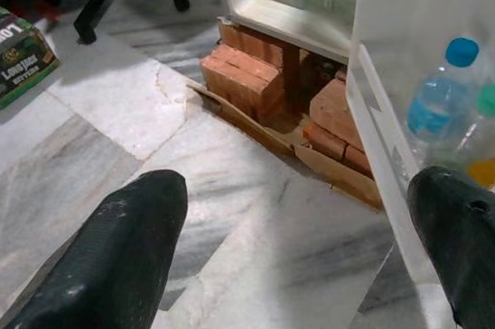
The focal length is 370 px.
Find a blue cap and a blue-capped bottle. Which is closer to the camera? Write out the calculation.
Blue cap: at (462, 50), depth ≈ 36.7 cm
Blue-capped bottle: at (444, 95), depth ≈ 41.3 cm
Compare the depths: 36.7 < 41.3
Answer: blue cap
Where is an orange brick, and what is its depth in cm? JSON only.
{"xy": [330, 113], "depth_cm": 76.3}
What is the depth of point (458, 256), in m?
0.077
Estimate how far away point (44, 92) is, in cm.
111.9
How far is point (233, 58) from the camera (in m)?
0.937
